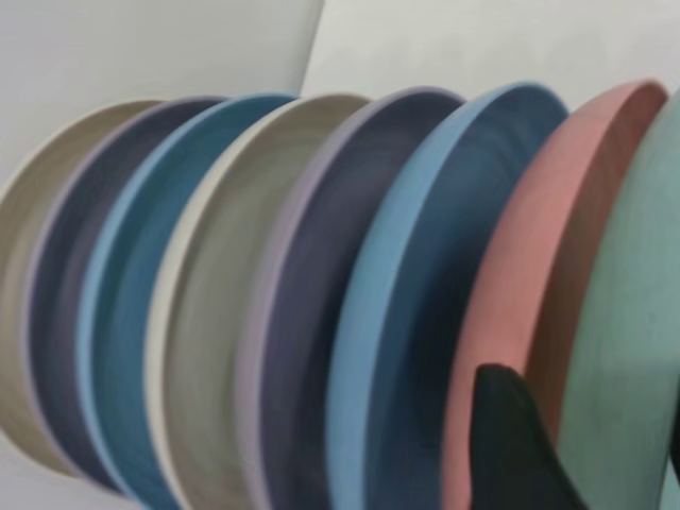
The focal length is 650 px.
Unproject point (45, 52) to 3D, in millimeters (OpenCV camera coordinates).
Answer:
(-163, -114, 355)

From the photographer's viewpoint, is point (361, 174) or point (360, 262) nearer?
point (360, 262)

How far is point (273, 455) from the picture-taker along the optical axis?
0.677 ft

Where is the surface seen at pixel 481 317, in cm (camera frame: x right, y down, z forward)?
(3.4, 1.4, 16.5)

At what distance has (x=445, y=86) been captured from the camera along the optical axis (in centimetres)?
41.0

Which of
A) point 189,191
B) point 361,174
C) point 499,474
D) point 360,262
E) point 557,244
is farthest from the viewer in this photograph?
point 189,191

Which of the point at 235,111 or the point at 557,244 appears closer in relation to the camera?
the point at 557,244

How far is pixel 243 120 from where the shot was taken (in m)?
0.279

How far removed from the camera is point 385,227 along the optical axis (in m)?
0.185

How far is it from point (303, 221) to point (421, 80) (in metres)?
0.246

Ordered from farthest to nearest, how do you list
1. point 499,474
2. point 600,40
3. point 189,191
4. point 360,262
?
point 600,40, point 189,191, point 360,262, point 499,474

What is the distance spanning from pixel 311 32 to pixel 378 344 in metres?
0.347

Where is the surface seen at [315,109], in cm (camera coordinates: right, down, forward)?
(-1.3, -6.3, 26.6)

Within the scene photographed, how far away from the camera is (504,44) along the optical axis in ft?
1.284

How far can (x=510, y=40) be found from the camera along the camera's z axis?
0.389 meters

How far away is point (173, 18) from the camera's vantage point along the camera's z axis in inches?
15.89

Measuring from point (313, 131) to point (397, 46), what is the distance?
187mm

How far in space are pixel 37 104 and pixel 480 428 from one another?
1.110 ft

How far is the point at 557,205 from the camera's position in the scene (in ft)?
0.539

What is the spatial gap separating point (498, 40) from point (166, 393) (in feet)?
0.948

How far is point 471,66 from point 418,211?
25.3cm

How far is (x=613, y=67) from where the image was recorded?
35.5cm

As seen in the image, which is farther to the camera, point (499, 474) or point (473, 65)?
point (473, 65)
